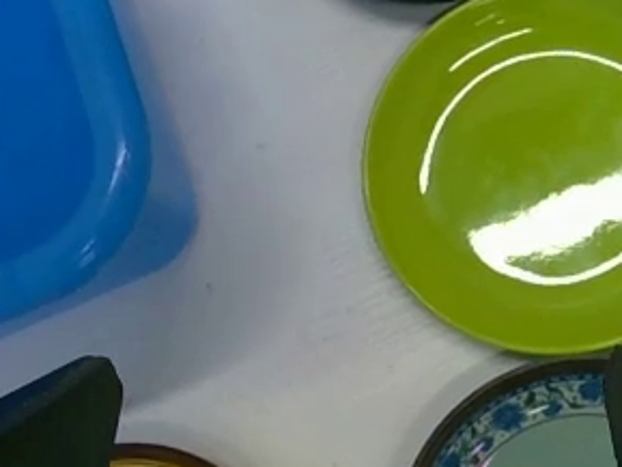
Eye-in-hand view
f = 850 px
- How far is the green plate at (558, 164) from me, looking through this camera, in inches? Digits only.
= 13.2
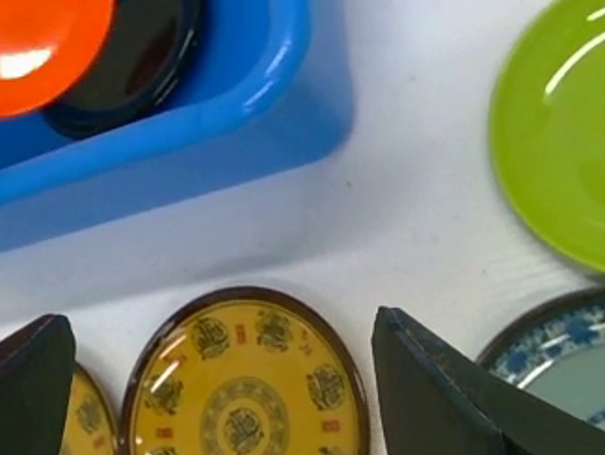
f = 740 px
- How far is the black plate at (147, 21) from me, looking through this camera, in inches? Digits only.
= 18.3
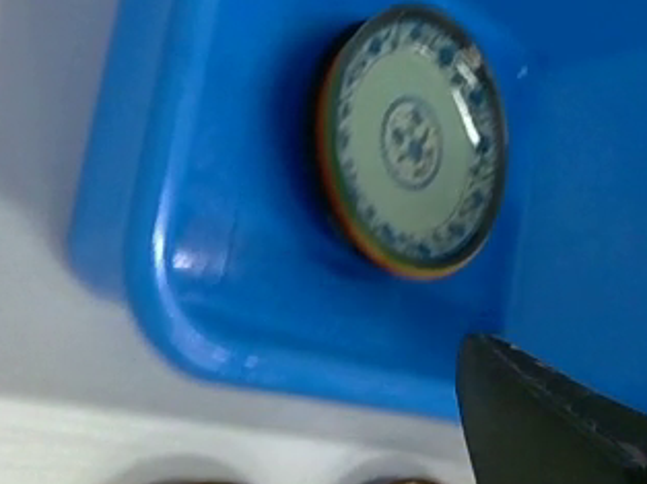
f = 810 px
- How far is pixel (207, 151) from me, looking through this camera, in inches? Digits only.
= 16.2
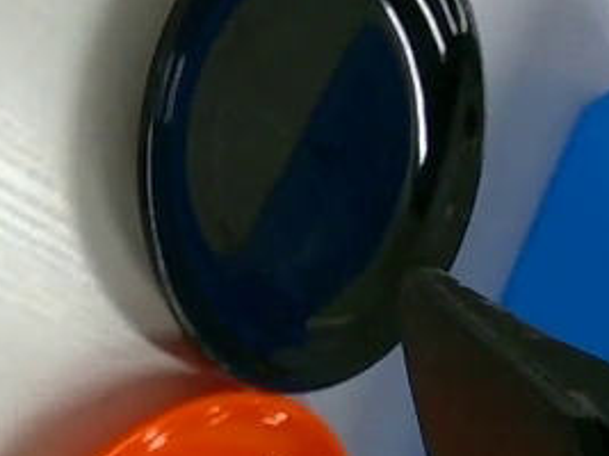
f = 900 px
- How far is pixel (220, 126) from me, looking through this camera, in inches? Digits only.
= 9.7
